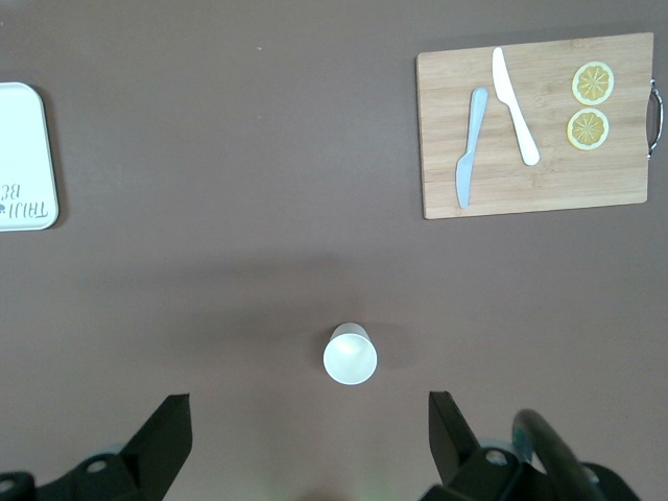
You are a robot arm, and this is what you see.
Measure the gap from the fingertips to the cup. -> Something like 42.7 cm.
